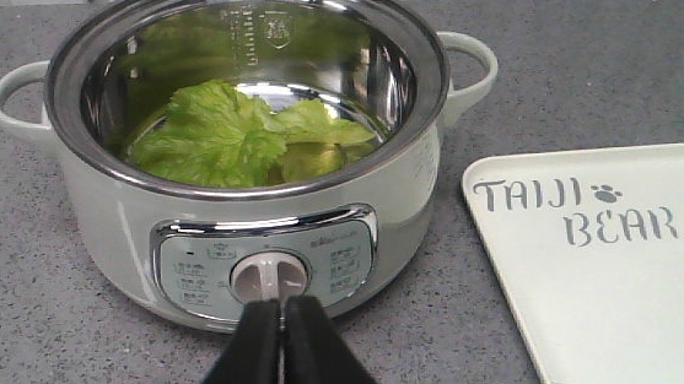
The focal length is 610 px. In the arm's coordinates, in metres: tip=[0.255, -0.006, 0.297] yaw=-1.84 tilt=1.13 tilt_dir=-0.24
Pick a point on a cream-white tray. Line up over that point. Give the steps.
Cream-white tray: at (581, 227)
Spot straight below the gripper: below the image
Error right in the image ≈ 0.210 m
Error up in the image ≈ 0.213 m
Image right, in the arm's axes = (cos(yaw), sin(yaw)) = (cos(-1.84), sin(-1.84)) = (-0.266, -0.964)
Image up, in the arm's axes = (-sin(yaw), cos(yaw)) = (0.964, -0.266)
Move = error right × image right + error up × image up = 0.210 × (-0.266, -0.964) + 0.213 × (0.964, -0.266) = (0.149, -0.259) m
New position = tip + move = (0.255, -0.006) + (0.149, -0.259) = (0.404, -0.265) m
Distance to move = √(0.149² + (-0.259)²) = 0.299 m
Already lined up (within 0.02 m)? 0.299 ≥ 0.02, so no
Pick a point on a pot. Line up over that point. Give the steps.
Pot: at (194, 252)
Spot straight below the gripper: below the image
Error right in the image ≈ -0.043 m
Error up in the image ≈ 0.120 m
Image right, in the arm's axes = (cos(yaw), sin(yaw)) = (cos(-1.84), sin(-1.84)) = (-0.266, -0.964)
Image up, in the arm's axes = (-sin(yaw), cos(yaw)) = (0.964, -0.266)
Move = error right × image right + error up × image up = -0.043 × (-0.266, -0.964) + 0.120 × (0.964, -0.266) = (0.127, 0.010) m
New position = tip + move = (0.255, -0.006) + (0.127, 0.010) = (0.382, 0.004) m
Distance to move = √(0.127² + 0.010²) = 0.127 m
Already lined up (within 0.02 m)? 0.127 ≥ 0.02, so no
